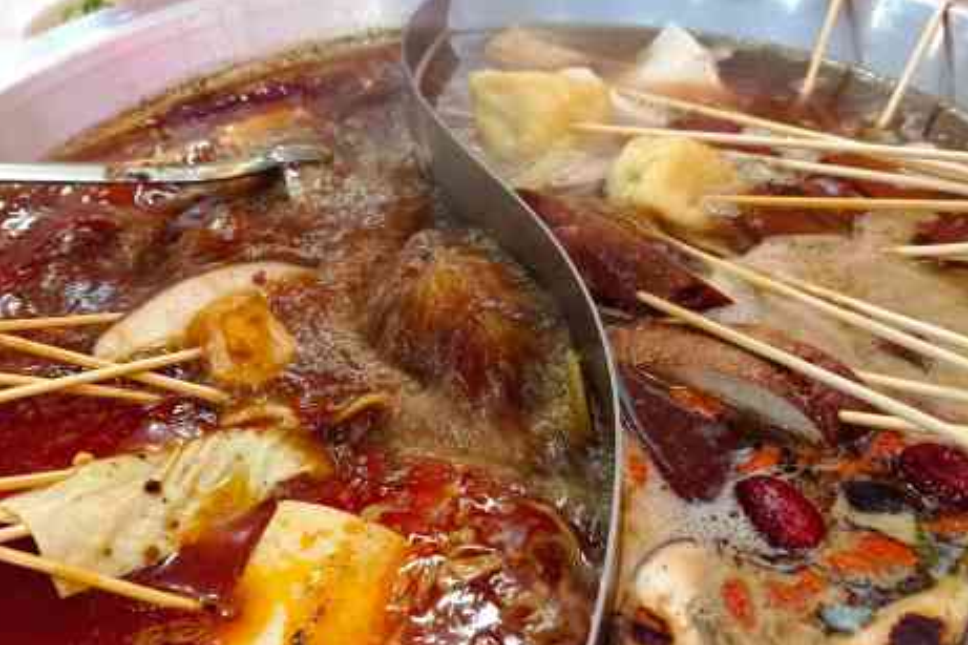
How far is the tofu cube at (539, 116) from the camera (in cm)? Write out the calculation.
Opposite edges: (468, 110), (611, 110)
True span: about 4.5 cm
Apparent span = 611 - 468 = 143 px
Focal length: about 1190 px
Distance = focal length * true span / apparent span = 1190 * 4.5 / 143 = 37.4 cm
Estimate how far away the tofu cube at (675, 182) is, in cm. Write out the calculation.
Opposite edges: (612, 160), (736, 210)
True span: about 3.9 cm
Apparent span = sqrt((736 - 612)^2 + (210 - 160)^2) = 134 px
Distance = focal length * true span / apparent span = 1190 * 3.9 / 134 = 34.6 cm
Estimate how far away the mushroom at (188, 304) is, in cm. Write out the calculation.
Opposite edges: (96, 358), (273, 260)
True span: about 5.4 cm
Apparent span = sqrt((273 - 96)^2 + (358 - 260)^2) = 202 px
Distance = focal length * true span / apparent span = 1190 * 5.4 / 202 = 31.8 cm
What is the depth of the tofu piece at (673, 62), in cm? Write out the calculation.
Opposite edges: (620, 86), (724, 86)
True span: about 3.6 cm
Apparent span = 724 - 620 = 104 px
Distance = focal length * true span / apparent span = 1190 * 3.6 / 104 = 41.2 cm
